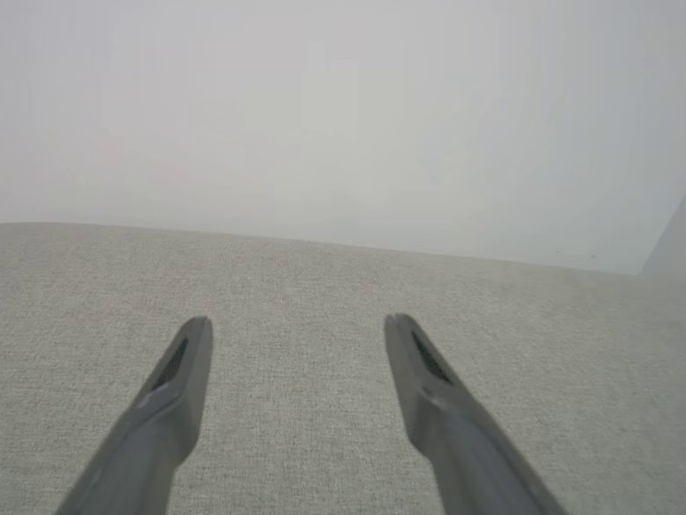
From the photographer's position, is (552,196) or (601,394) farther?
(552,196)

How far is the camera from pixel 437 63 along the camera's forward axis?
597 mm

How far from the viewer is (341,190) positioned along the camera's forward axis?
0.656 metres

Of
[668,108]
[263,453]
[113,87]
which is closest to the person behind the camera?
[263,453]

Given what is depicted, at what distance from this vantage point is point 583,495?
0.793ft

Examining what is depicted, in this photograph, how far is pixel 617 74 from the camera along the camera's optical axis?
654mm

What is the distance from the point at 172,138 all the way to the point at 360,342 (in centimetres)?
42.2

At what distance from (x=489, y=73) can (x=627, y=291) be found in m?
0.334

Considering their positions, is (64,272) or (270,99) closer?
(64,272)

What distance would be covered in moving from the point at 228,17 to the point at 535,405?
0.527 m

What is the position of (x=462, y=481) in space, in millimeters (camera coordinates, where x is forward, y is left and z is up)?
(66, -18, -34)

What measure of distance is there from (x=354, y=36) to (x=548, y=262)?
0.504 m

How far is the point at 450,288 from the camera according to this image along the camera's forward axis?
1.385 ft

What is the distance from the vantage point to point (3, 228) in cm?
42.1

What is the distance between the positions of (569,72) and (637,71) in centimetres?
10.9

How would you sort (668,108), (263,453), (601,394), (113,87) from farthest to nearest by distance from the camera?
(668,108) → (113,87) → (601,394) → (263,453)

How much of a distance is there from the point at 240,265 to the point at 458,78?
0.416m

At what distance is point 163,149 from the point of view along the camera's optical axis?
1.893 feet

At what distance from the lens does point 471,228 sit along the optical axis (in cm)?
73.1

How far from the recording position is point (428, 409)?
3.01 inches

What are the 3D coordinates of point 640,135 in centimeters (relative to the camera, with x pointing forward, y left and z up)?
(71.1, -46.1, 19.0)

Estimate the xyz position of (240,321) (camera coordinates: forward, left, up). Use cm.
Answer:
(32.1, 7.8, -4.8)

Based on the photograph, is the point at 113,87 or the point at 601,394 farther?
the point at 113,87
